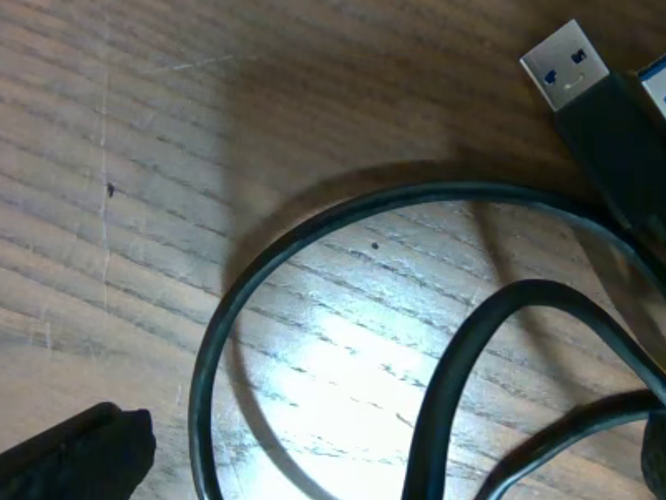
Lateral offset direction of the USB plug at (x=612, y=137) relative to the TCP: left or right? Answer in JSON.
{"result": "right"}
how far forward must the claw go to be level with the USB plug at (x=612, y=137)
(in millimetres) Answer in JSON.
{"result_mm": 30}
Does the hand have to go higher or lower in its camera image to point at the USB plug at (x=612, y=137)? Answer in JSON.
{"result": "up"}
